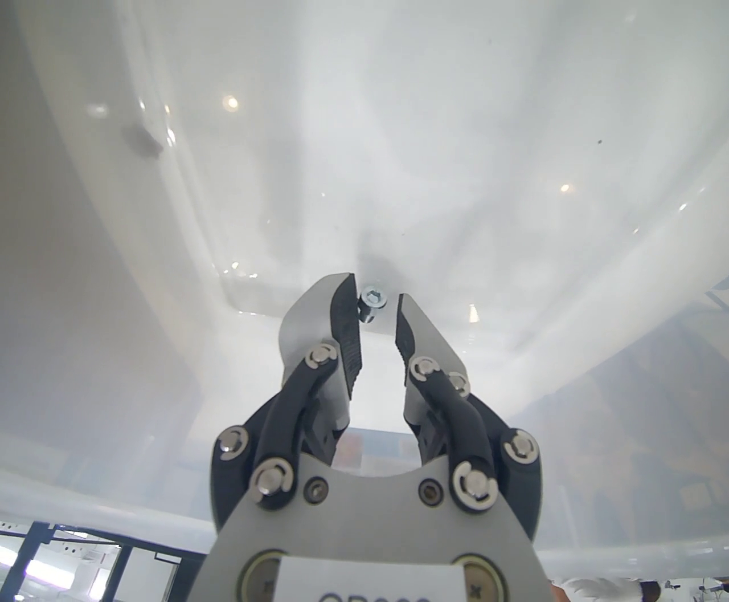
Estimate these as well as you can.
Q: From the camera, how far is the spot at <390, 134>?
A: 100 mm
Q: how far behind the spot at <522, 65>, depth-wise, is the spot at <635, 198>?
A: 21 mm
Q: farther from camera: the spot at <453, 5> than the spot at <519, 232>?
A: nope
